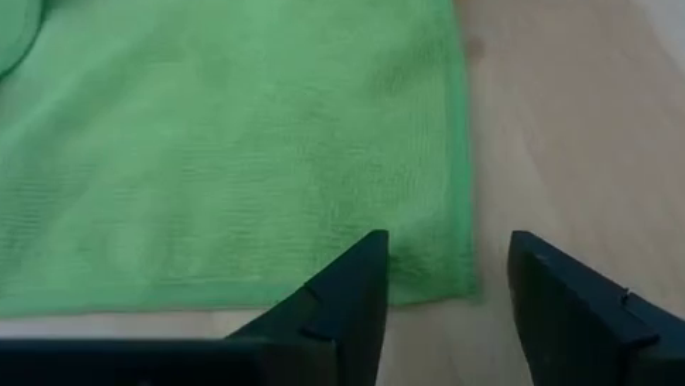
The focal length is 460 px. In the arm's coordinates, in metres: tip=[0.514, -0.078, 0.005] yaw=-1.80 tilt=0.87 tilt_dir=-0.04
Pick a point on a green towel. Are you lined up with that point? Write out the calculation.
Green towel: pixel (218, 126)
Spot straight below the gripper: (458, 261)
Error right in the image ≈ -0.075 m
Error up in the image ≈ 0.048 m
Image right, in the arm's axes = (cos(yaw), sin(yaw)) = (cos(-1.80), sin(-1.80)) = (-0.227, -0.974)
Image up, in the arm's axes = (-sin(yaw), cos(yaw)) = (0.974, -0.227)
Move = error right · image right + error up · image up = -0.075 · (-0.227, -0.974) + 0.048 · (0.974, -0.227) = (0.064, 0.062) m
Goal = tip + move = (0.514, -0.078) + (0.064, 0.062) = (0.578, -0.016) m
Length of the move = √(0.064² + 0.062²) = 0.089 m
Lined up (within 0.02 m)? 0.089 ≥ 0.02, so no
